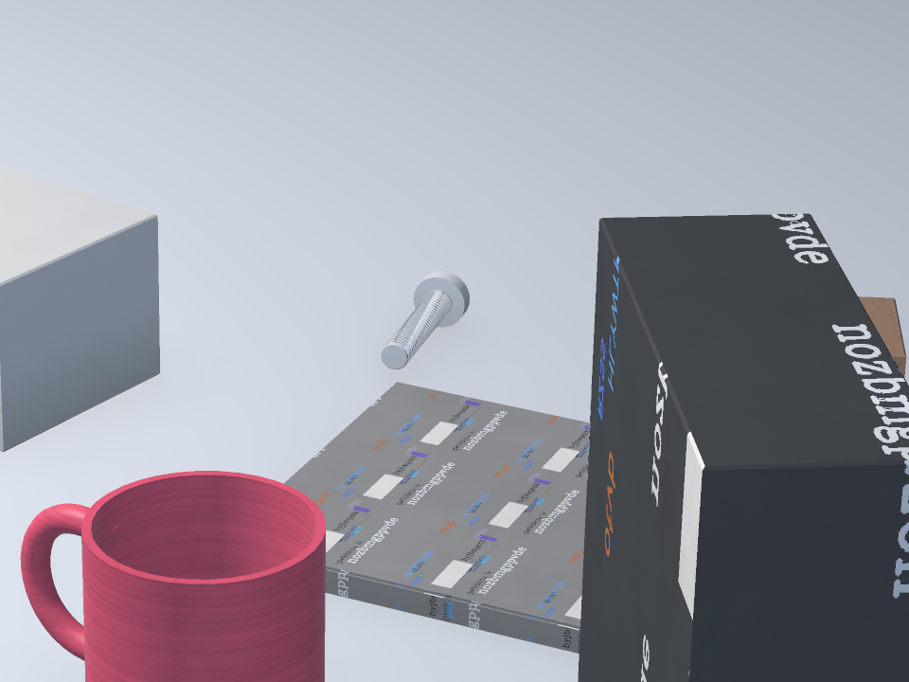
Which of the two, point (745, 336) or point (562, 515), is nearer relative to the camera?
point (745, 336)

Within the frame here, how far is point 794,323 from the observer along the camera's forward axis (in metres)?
0.860

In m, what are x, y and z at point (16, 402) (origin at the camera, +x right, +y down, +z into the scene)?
(-0.170, 0.024, 1.237)

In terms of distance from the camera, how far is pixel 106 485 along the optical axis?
47.89 inches

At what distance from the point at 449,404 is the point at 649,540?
1.354 feet

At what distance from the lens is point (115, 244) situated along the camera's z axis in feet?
4.141

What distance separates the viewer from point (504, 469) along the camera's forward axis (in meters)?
1.214

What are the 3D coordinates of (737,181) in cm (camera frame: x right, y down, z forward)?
(13.5, -7.6, 152.3)

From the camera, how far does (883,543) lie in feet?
2.605

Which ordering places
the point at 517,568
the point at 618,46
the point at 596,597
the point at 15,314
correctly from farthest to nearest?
the point at 618,46 → the point at 15,314 → the point at 517,568 → the point at 596,597

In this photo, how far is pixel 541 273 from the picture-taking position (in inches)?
55.71

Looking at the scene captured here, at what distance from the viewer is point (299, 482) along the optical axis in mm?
1200

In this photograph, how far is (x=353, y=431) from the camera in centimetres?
124.1

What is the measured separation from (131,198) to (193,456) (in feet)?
0.891

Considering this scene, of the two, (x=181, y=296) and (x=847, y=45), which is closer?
(x=181, y=296)

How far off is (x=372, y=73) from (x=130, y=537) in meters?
0.639

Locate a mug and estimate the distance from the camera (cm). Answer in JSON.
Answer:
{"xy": [186, 613], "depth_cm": 98.7}

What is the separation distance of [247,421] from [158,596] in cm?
28.8
